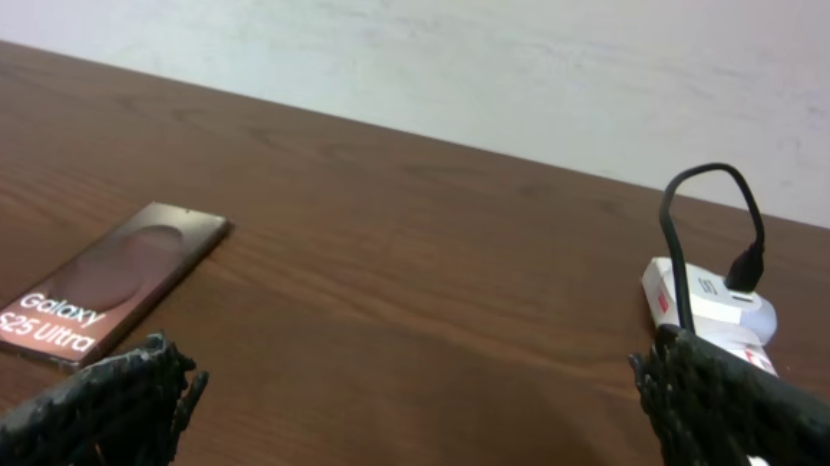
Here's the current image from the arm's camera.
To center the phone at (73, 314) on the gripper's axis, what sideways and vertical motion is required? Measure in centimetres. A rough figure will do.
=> left by 20 centimetres; down by 11 centimetres
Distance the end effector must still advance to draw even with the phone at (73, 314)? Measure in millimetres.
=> ~155 millimetres
